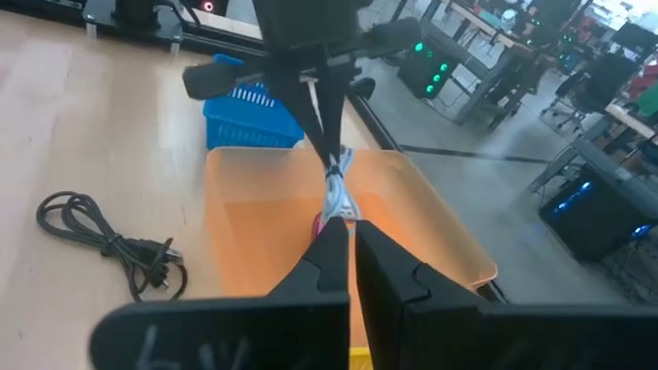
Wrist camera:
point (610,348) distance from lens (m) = 0.038
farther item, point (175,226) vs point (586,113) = point (586,113)
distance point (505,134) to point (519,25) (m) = 1.155
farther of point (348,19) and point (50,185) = point (50,185)
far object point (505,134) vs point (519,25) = point (505,134)
